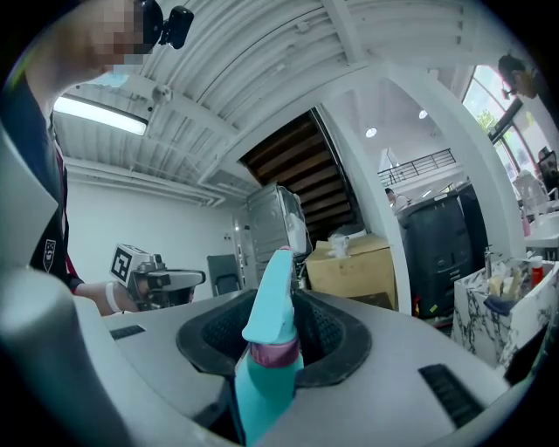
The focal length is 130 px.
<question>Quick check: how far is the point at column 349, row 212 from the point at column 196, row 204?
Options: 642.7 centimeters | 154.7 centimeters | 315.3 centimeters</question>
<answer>315.3 centimeters</answer>
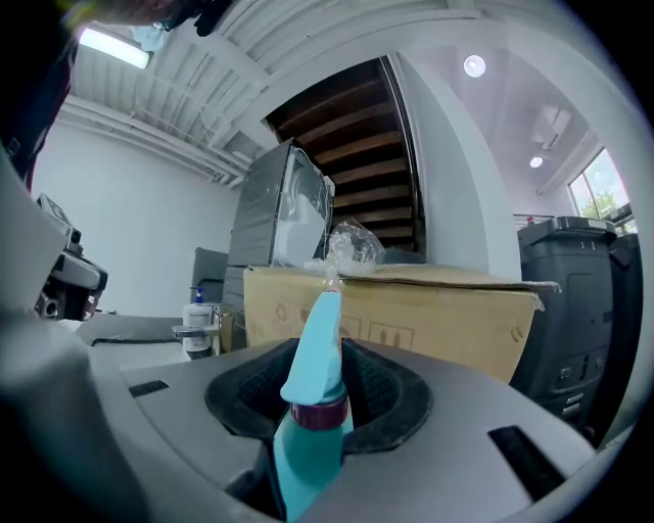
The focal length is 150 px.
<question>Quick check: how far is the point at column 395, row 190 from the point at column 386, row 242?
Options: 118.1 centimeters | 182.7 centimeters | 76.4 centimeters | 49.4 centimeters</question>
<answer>76.4 centimeters</answer>
